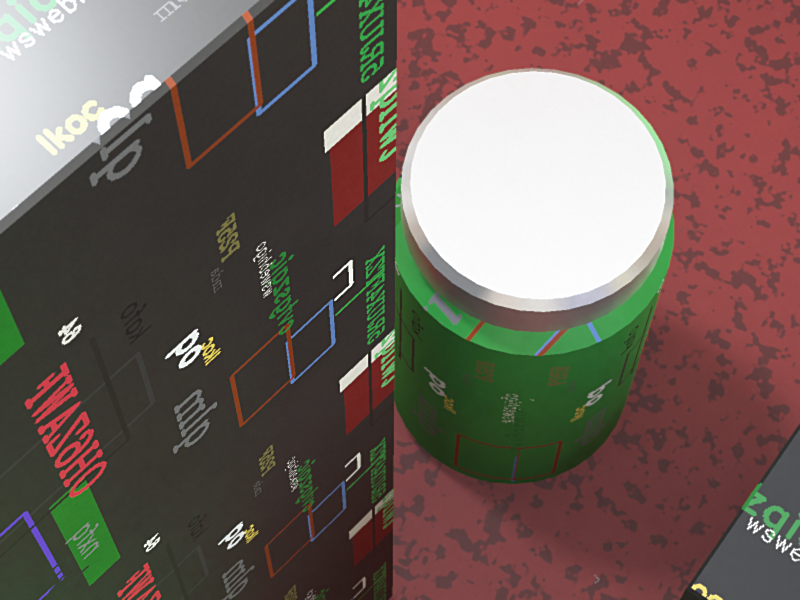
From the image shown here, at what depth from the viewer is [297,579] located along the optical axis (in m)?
0.402

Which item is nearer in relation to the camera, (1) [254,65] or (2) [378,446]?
(1) [254,65]

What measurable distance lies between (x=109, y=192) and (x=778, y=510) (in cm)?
24.6

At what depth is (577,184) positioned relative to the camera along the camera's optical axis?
1.351 ft

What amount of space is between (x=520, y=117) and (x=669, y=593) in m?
0.142

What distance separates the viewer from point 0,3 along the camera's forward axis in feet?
0.691

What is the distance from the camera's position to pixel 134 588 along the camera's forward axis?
0.320 meters

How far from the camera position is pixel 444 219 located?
1.340ft

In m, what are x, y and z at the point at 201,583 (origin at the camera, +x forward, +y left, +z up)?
(0.349, 0.036, -0.051)

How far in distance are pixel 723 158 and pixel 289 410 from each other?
0.256 metres

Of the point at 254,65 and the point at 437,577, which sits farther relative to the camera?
the point at 437,577

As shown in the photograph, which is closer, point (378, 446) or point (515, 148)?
point (378, 446)

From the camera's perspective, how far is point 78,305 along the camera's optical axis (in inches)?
8.95

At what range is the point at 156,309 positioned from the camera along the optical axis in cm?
24.6

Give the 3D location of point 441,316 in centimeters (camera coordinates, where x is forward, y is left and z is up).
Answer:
(42.0, -0.9, -0.4)

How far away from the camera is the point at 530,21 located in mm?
560

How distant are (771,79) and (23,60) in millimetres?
377

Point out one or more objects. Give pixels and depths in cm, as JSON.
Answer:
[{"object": "jar", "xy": [526, 271], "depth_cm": 40.4}]
